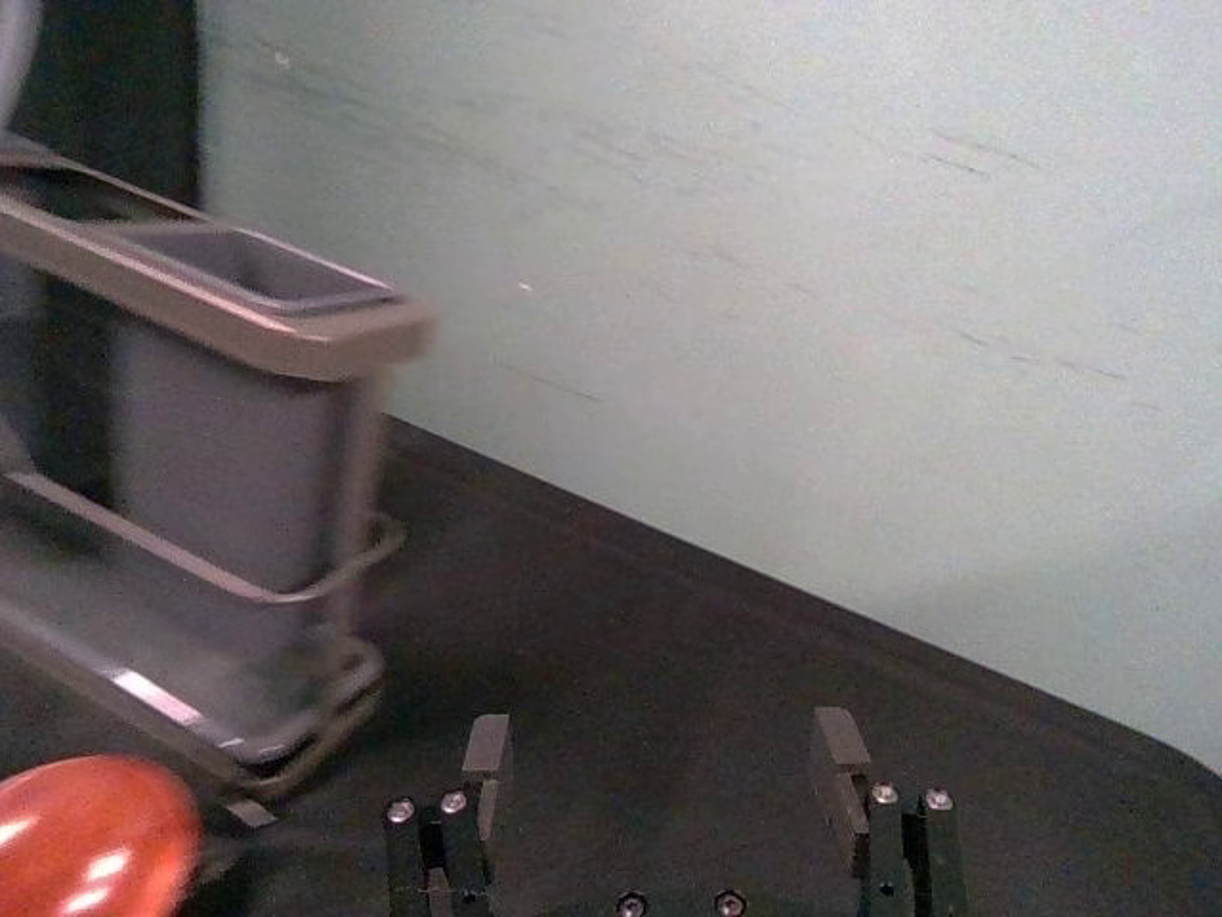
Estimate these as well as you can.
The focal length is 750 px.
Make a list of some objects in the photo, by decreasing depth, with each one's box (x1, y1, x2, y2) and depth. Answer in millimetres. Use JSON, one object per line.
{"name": "gray dish rack", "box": [0, 139, 432, 799], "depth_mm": 207}
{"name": "shiny orange object", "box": [0, 757, 200, 917], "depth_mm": 200}

